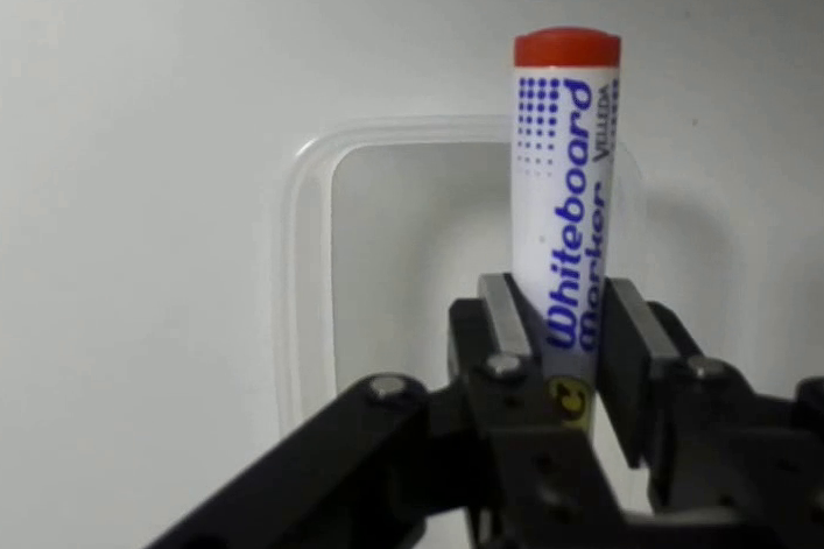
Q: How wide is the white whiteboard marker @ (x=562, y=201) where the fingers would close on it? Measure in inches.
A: 0.7 in wide.
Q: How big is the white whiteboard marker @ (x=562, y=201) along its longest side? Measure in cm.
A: around 6.6 cm
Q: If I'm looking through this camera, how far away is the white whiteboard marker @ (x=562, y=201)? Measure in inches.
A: The camera is 6.2 in from the white whiteboard marker @ (x=562, y=201).
